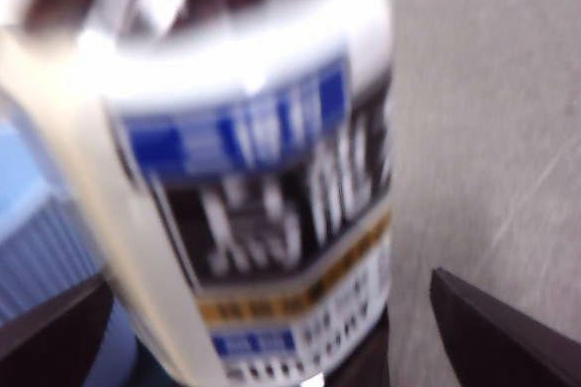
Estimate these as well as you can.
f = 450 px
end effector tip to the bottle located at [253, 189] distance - 0.06 m
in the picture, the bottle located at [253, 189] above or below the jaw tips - above
